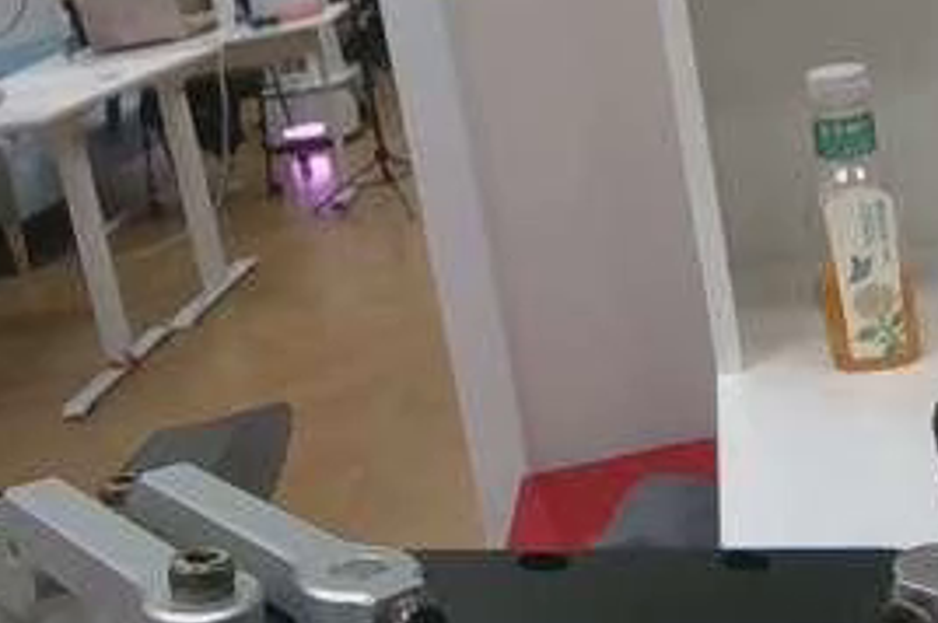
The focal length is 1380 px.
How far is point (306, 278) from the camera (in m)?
4.104
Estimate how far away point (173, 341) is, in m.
3.727
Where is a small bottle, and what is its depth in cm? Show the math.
Location: (862, 285)
Edges: (829, 69), (879, 369)
Span in the image = √((879 - 829)² + (369 - 69)²) = 304 px
Real span ≈ 20.3 cm
Distance = focal length · real span / span in the image = 1380 · 20.3 / 304 = 92.2 cm
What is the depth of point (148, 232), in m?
4.971
